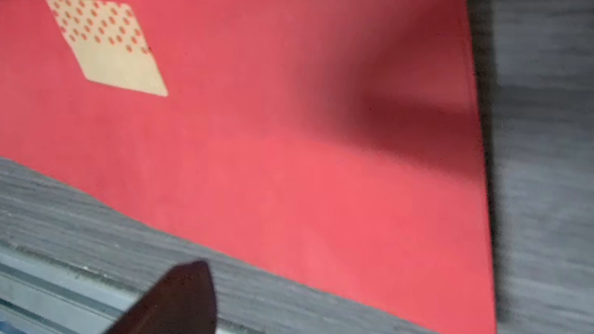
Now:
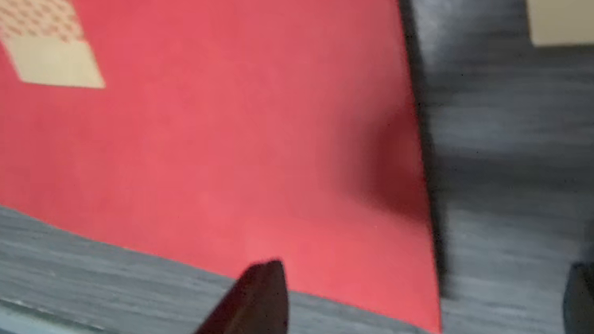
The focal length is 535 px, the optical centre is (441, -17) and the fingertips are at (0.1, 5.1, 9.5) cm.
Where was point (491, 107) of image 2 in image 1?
[562, 122]
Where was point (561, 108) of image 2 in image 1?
out of view
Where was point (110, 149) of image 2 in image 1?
[172, 151]
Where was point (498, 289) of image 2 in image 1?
[562, 294]
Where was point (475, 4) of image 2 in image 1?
[551, 21]
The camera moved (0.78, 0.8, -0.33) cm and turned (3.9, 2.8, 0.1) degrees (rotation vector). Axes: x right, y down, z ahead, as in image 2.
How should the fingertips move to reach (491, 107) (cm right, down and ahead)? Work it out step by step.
Match in image 1: (562, 122)
Lens distortion: small
Without the rotation = (562, 122) rotated by (-3.9, -2.8, -0.1) degrees = (537, 160)
Parallax in y = 160 - 107 = 53 px
Pixels from centre = 160 - (-17) = 177 px
Depth = (focal length * move down - pixels from centre * move ahead) / parallax = (535 * 0.8 - 177 * (-0.33)) / 53 = (428 - (-58.41)) / 53 = 486.41 / 53 = 9.2 cm
Right of the camera = (x - centre x) * depth / focal length = (491 - 441) * 9.2 / 535 = 0.9 cm
Down from the camera = (y - centre y) * depth / focal length = (107 - (-17)) * 9.2 / 535 = 2.1 cm
Offset = (right, down, depth) - fingertips = (0.9, 2.1, 9.2) - (0.1, 5.1, 9.5) = (0.8, -3.0, -0.3) cm
Between the fingers? no
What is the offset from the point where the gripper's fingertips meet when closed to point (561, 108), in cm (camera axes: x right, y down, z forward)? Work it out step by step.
Match in image 1: out of view, so can't triangulate
Depth ~ 8.9 cm
Right of the camera ~ 2.0 cm
Down from the camera ~ 1.9 cm
Offset = (right, down, depth) - fingertips = (2.0, 1.9, 8.9) - (0.1, 5.1, 9.5) = (1.9, -3.2, -0.6) cm
Between the fingers? no
